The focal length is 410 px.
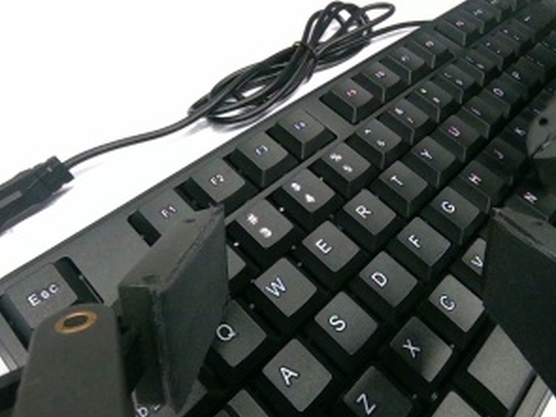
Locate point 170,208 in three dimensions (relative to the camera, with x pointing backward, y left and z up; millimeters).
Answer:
(-129, 32, 0)

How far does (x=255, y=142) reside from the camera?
0.145 meters

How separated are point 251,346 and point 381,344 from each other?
37mm

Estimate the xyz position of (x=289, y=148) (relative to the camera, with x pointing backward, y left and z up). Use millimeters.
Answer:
(-150, -5, 22)

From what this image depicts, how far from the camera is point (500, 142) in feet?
0.506

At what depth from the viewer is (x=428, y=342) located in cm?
11.0

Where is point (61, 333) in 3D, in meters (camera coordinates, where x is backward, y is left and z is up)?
(-0.063, 0.032, -0.018)

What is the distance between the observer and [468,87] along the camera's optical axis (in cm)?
17.2

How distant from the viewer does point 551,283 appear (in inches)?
2.59

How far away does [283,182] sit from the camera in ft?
0.462

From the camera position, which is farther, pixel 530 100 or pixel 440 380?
pixel 530 100

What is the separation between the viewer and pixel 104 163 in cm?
16.5

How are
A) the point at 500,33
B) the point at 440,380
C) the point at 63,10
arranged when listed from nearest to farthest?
1. the point at 440,380
2. the point at 500,33
3. the point at 63,10

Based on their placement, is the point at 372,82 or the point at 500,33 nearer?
the point at 372,82

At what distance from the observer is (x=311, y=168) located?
0.474 ft

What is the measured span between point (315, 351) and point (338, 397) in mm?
13

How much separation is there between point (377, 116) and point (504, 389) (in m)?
0.106

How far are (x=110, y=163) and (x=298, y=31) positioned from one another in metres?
0.126

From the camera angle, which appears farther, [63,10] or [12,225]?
[63,10]

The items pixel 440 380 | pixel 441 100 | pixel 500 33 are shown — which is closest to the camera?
pixel 440 380

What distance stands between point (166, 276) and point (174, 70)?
15.4 centimetres

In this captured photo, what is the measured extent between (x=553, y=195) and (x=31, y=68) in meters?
0.225

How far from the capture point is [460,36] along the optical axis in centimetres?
19.5
